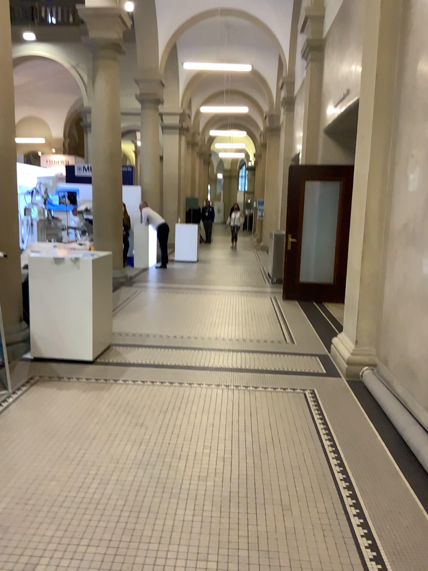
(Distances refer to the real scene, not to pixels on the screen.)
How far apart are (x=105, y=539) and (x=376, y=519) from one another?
1274mm

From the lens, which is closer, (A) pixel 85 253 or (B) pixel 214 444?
(B) pixel 214 444

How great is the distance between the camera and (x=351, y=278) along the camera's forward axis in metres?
4.58

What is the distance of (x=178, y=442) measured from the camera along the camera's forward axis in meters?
3.02

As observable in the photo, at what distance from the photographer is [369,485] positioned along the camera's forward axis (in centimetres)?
263

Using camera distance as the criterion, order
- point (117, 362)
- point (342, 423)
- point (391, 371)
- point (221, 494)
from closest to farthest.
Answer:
point (221, 494) < point (342, 423) < point (391, 371) < point (117, 362)

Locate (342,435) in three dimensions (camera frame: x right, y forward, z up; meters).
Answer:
(0.84, 3.19, -0.98)

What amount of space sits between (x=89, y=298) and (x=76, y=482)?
7.01ft

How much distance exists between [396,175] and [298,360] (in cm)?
187

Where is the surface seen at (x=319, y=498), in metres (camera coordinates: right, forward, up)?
(0.54, 2.50, -1.09)

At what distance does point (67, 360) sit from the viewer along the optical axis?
14.7ft

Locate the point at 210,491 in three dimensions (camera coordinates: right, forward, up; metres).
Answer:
(-0.02, 2.53, -1.07)

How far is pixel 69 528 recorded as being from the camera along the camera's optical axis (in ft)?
7.26

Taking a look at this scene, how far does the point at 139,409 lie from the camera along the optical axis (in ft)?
11.3

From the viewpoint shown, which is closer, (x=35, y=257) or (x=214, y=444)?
(x=214, y=444)

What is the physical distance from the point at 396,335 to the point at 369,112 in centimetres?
193

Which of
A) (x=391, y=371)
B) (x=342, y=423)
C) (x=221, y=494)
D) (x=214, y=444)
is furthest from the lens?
(x=391, y=371)

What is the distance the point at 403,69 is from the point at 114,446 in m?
3.45

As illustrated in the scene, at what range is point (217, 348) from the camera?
4819 mm

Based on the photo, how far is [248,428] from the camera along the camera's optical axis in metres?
3.23

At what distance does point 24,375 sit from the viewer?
396 centimetres

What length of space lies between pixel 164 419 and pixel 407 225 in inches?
90.1

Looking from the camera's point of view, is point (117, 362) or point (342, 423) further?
point (117, 362)
